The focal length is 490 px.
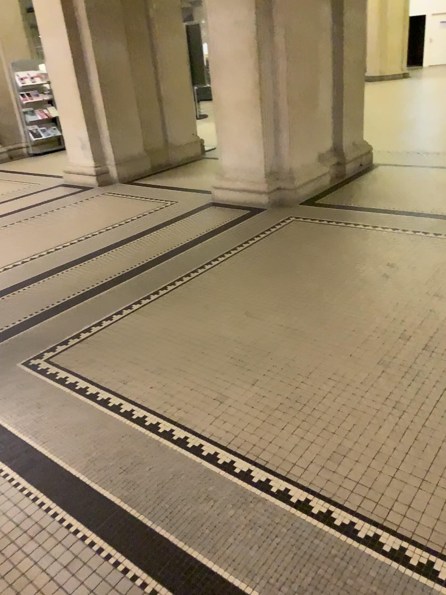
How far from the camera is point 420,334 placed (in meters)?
2.47

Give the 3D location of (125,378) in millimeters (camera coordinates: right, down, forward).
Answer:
(-465, 423, 2375)

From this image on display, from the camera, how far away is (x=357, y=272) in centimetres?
323

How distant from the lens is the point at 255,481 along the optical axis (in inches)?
68.0

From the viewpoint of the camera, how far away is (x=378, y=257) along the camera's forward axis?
341cm

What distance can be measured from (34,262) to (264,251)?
1.85 meters

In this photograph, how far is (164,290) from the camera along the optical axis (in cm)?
326

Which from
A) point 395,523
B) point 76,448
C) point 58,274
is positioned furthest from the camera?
point 58,274

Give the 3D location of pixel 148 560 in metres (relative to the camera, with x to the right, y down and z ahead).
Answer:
(-0.22, 0.82, 1.50)

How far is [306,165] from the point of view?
16.3ft

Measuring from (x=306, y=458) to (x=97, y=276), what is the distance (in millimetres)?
2272

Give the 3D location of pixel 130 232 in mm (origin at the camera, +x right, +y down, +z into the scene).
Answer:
(-831, -529, 4453)

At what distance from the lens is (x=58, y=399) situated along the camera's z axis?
2275 mm

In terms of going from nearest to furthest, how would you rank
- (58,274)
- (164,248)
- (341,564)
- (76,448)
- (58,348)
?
(341,564) → (76,448) → (58,348) → (58,274) → (164,248)

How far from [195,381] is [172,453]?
466 mm

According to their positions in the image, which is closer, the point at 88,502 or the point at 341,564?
the point at 341,564

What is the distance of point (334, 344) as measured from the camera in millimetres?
2482

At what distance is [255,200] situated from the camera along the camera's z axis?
4.78 metres

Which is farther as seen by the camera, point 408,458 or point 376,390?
point 376,390

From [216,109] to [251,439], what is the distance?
3757 millimetres

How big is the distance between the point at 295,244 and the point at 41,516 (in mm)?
2678

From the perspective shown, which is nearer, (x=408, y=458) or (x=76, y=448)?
(x=408, y=458)

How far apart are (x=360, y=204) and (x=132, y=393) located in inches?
123
